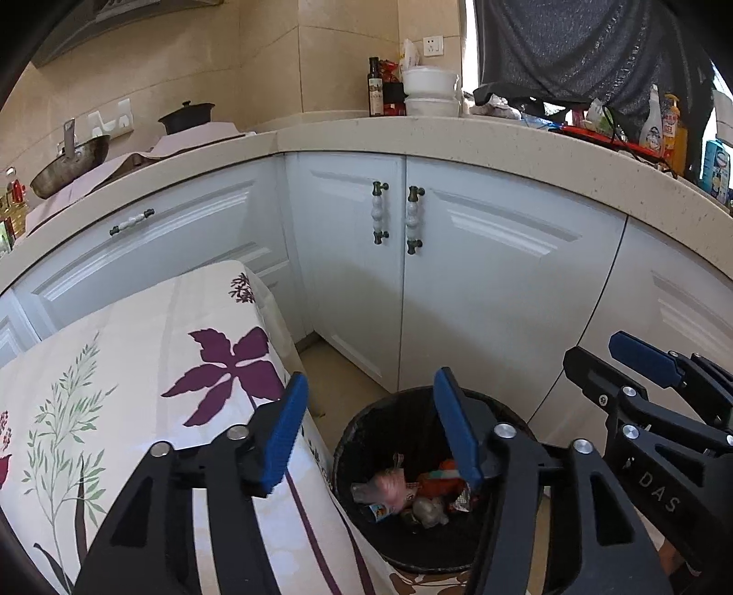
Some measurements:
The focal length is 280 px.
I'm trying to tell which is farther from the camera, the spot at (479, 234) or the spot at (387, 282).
That would be the spot at (387, 282).

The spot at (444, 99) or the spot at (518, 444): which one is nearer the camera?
Going with the spot at (518, 444).

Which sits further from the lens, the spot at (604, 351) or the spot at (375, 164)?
Probably the spot at (375, 164).

